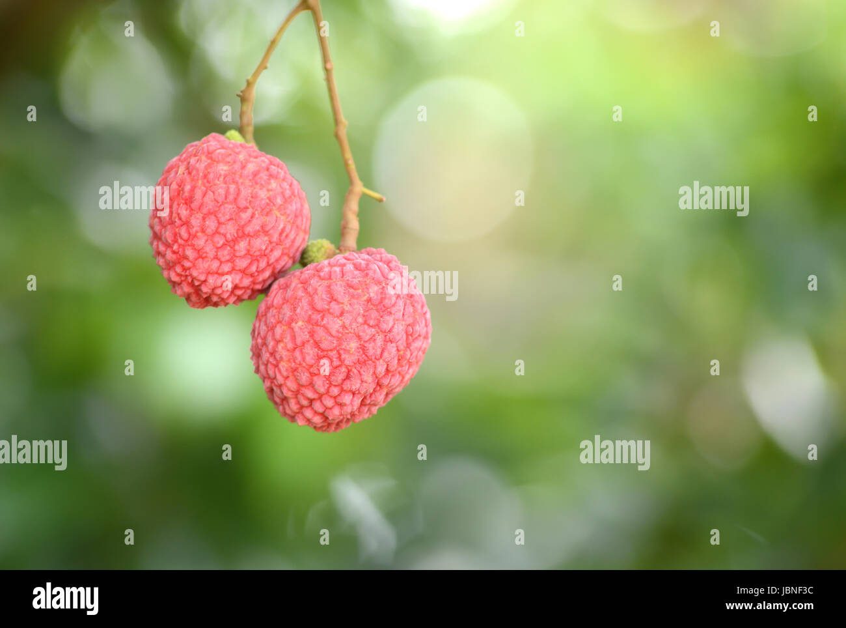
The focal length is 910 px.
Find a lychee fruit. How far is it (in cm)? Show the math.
Position in the image: (339, 339)
Edge pixels: (273, 403), (407, 272)
Apparent size = √((407 - 273)² + (403 - 272)²) = 187 px
True size ≈ 3.4 cm
Distance from the camera = focal length × true size / apparent size = 910 × 3.4 / 187 = 16.5 cm
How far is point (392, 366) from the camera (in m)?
0.167
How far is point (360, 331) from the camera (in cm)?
16.3
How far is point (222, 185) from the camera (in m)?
0.169
